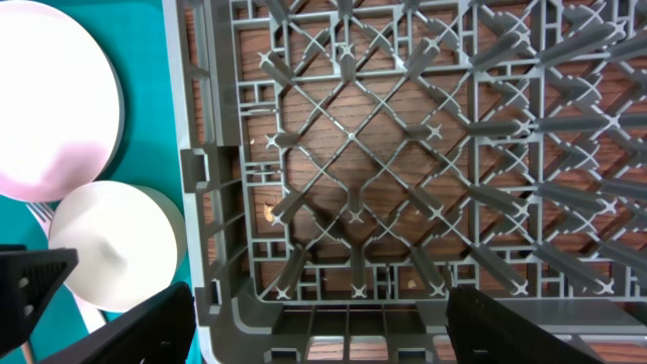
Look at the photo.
Please report the distance between the fingertips and the fork at <41, 210>. [cm] Answer: 37.3 cm.
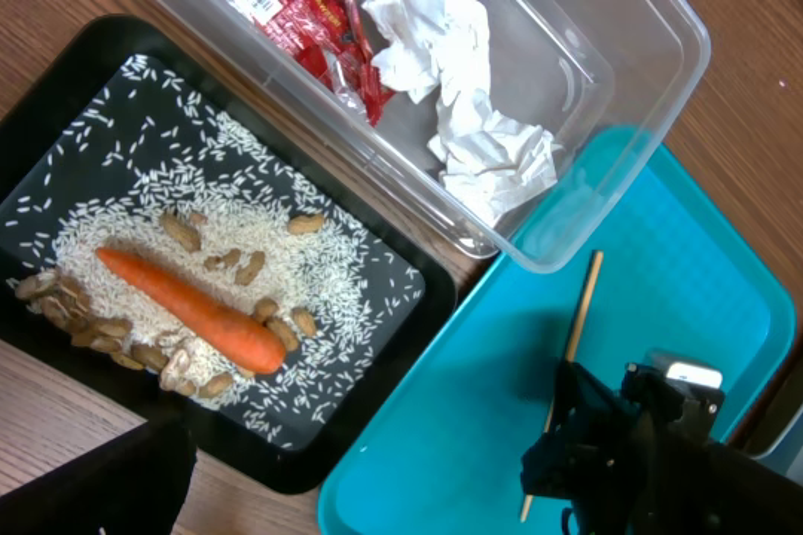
Please report the distance between the fingertips and the thin wooden stick at <598, 254>. [cm] Answer: 34.5 cm.
